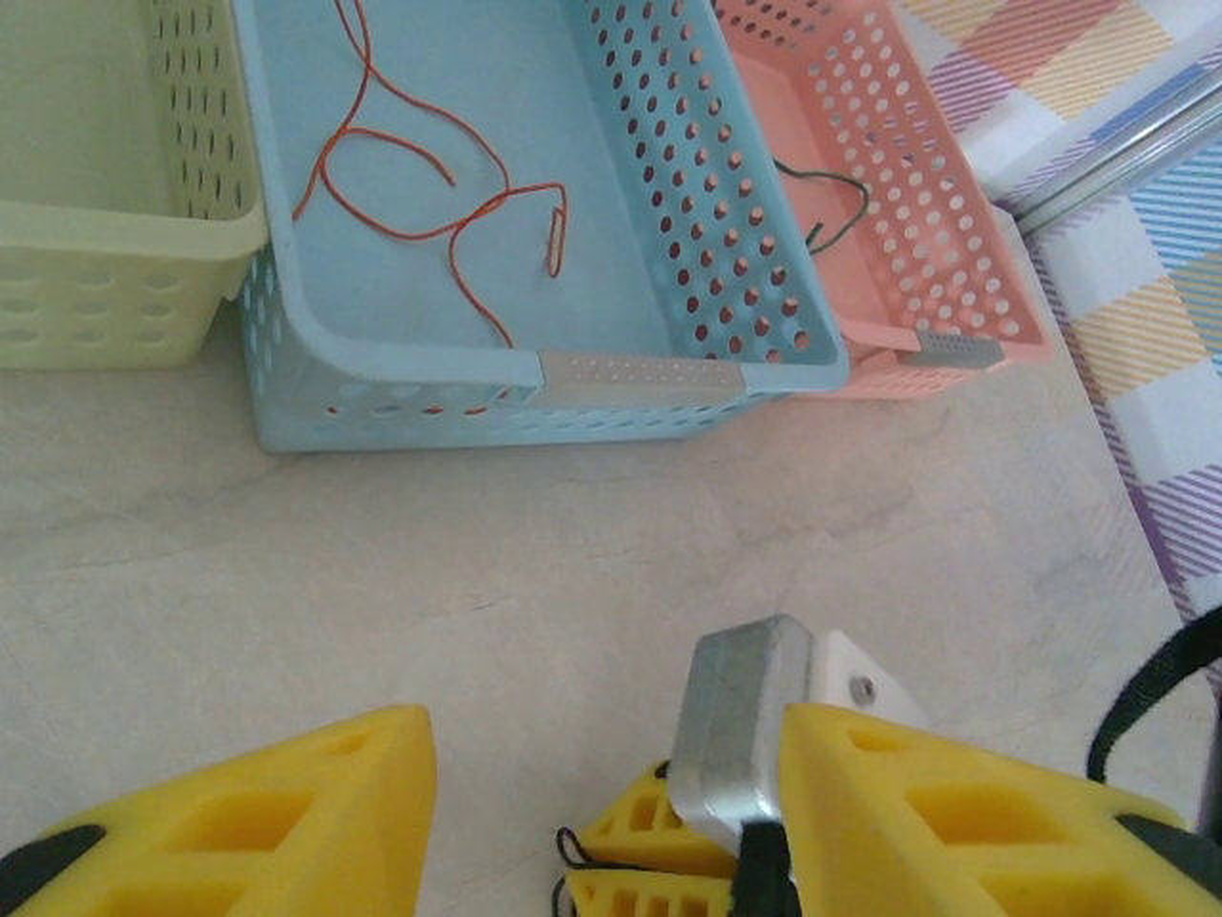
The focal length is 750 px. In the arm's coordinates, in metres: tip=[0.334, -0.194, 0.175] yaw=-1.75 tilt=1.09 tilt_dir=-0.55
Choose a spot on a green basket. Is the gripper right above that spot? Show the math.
Green basket: pixel (115, 285)
Where the gripper would land: (285, 825)
Error right in the picture ≈ -0.076 m
Error up in the picture ≈ 0.111 m
Picture right, in the arm's axes = (cos(yaw), sin(yaw)) = (cos(-1.75), sin(-1.75)) = (-0.178, -0.984)
Picture up, in the arm's axes = (-sin(yaw), cos(yaw)) = (0.984, -0.178)
Move = error right × picture right + error up × picture up = -0.076 × (-0.178, -0.984) + 0.111 × (0.984, -0.178) = (0.123, 0.055) m
Goal = tip + move = (0.334, -0.194) + (0.123, 0.055) = (0.457, -0.139) m
Length of the move = √(0.123² + 0.055²) = 0.135 m
Lined up (within 0.02 m)? 0.135 ≥ 0.02, so no
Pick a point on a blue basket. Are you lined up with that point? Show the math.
Blue basket: pixel (648, 375)
Where the gripper would land: (285, 825)
Error right in the picture ≈ 0.060 m
Error up in the picture ≈ 0.118 m
Picture right, in the arm's axes = (cos(yaw), sin(yaw)) = (cos(-1.75), sin(-1.75)) = (-0.178, -0.984)
Picture up, in the arm's axes = (-sin(yaw), cos(yaw)) = (0.984, -0.178)
Move = error right × picture right + error up × picture up = 0.060 × (-0.178, -0.984) + 0.118 × (0.984, -0.178) = (0.105, -0.080) m
Goal = tip + move = (0.334, -0.194) + (0.105, -0.080) = (0.439, -0.274) m
Length of the move = √(0.105² + (-0.080)²) = 0.132 m
Lined up (within 0.02 m)? 0.132 ≥ 0.02, so no
